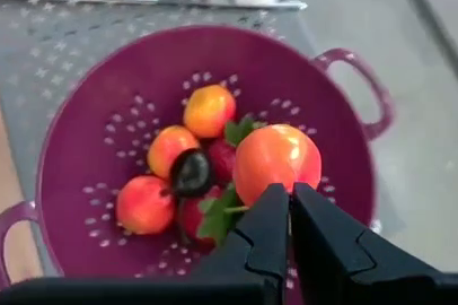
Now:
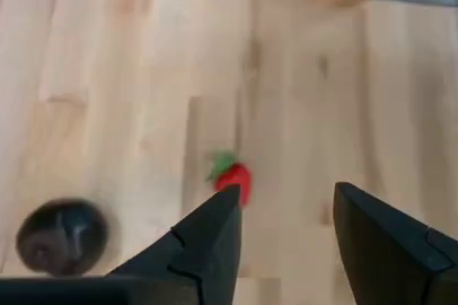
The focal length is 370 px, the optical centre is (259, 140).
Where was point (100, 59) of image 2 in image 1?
out of view
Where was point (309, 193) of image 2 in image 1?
hidden
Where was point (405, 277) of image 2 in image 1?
on the gripper
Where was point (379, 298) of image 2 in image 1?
on the gripper
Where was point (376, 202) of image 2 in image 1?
on the gripper
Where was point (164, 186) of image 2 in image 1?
out of view
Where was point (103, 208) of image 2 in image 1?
out of view
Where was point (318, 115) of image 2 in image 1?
out of view
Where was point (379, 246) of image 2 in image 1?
on the gripper
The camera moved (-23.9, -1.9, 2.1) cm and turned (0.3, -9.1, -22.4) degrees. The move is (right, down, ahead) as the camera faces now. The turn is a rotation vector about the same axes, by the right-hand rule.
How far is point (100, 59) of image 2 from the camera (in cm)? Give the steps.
Match in image 1: out of view, so can't triangulate
Estimated depth: about 33.4 cm
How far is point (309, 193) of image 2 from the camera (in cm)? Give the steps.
Match in image 1: hidden, so can't triangulate
Estimated depth: about 32.7 cm
